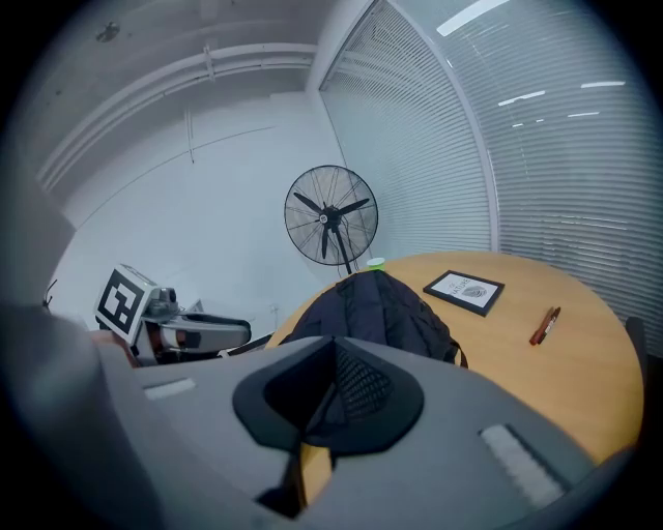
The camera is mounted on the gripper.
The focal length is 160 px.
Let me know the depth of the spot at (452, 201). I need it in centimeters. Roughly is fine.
The spot at (452, 201) sits about 65 centimetres away.
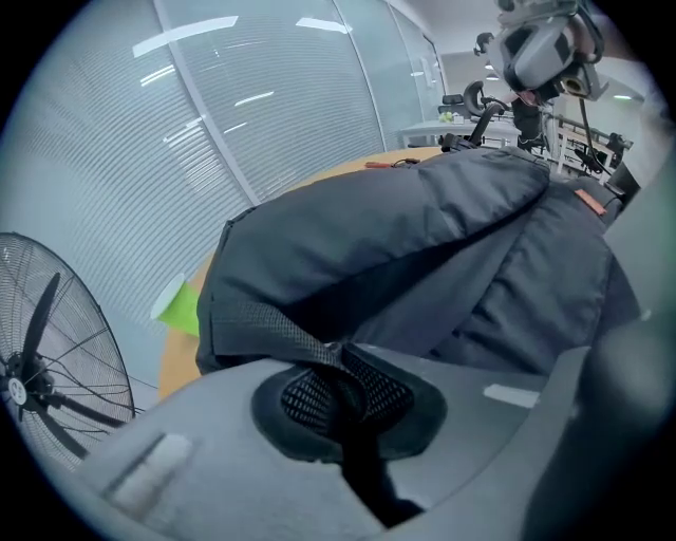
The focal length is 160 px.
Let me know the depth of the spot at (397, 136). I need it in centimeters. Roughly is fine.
The spot at (397, 136) sits about 113 centimetres away.
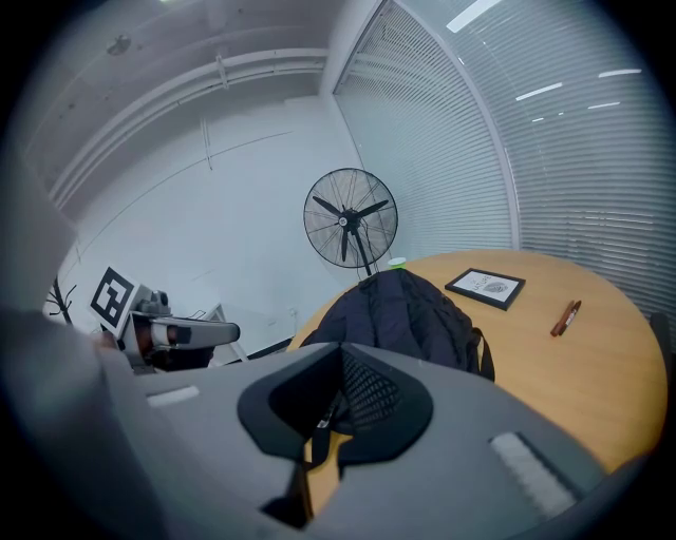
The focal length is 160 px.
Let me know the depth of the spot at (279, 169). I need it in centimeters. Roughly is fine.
The spot at (279, 169) sits about 134 centimetres away.
